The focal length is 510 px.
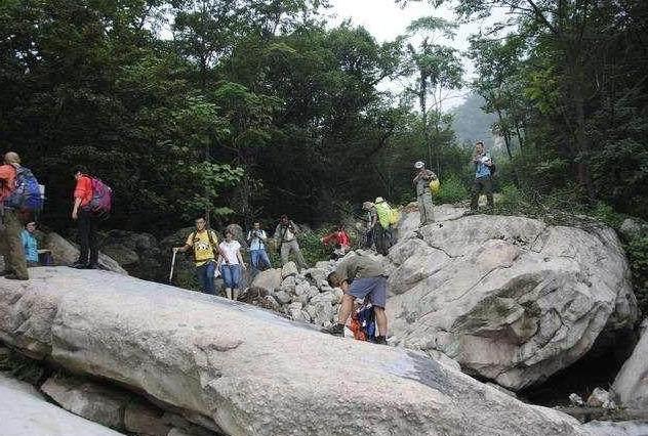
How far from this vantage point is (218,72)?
21.0 metres

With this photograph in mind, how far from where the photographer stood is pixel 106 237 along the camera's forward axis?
53.7ft

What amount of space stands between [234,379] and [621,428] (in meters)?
6.53

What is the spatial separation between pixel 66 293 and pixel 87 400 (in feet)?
4.66

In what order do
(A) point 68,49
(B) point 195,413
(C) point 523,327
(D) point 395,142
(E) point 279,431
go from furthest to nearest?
1. (D) point 395,142
2. (A) point 68,49
3. (C) point 523,327
4. (B) point 195,413
5. (E) point 279,431

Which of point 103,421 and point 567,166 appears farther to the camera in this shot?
point 567,166

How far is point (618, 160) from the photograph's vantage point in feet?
48.9

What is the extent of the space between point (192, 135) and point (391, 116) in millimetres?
16030

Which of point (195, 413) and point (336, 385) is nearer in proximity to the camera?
point (336, 385)

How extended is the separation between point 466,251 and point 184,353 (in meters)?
8.34

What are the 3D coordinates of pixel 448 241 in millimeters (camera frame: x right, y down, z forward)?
(3102, 575, 12727)

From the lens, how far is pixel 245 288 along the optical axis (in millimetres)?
14992

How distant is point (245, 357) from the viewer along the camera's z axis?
15.4 feet

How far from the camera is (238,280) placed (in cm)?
1127

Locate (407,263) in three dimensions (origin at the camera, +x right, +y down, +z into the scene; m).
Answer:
(2.06, 1.13, 12.60)

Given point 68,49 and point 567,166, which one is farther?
point 567,166

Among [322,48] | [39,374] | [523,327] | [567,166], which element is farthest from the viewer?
[322,48]

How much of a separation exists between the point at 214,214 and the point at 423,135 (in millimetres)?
18677

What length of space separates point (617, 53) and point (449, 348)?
14348 mm

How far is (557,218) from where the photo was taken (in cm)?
1235

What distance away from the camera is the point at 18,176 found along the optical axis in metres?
7.23

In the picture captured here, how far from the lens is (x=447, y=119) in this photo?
35.4m

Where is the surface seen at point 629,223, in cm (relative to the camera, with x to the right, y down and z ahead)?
(799, 15, 1338)
